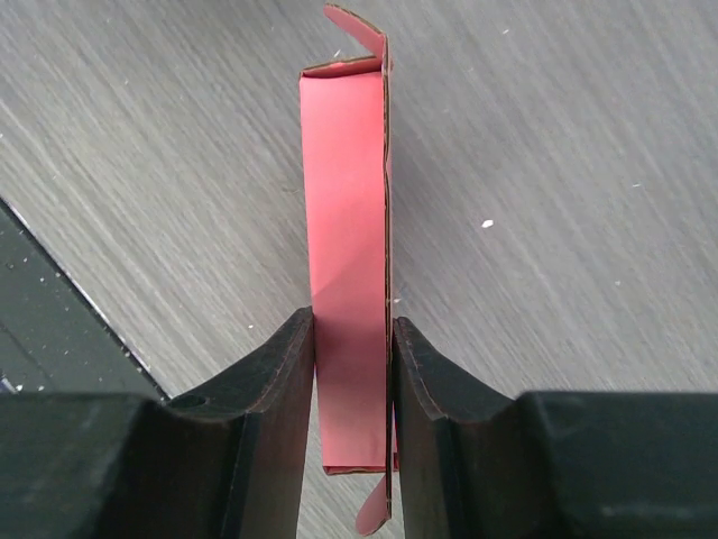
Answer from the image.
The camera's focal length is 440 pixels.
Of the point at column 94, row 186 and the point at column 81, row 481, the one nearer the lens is the point at column 81, row 481.
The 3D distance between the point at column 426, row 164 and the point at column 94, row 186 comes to 16.5 cm.
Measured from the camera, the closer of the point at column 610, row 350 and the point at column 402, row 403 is the point at column 402, row 403.
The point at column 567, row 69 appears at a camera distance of 22.2 cm.
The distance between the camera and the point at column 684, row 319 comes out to 24.5 cm.
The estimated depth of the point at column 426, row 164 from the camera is 22.4 cm.
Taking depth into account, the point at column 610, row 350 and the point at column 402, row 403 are 20.1 cm apart.
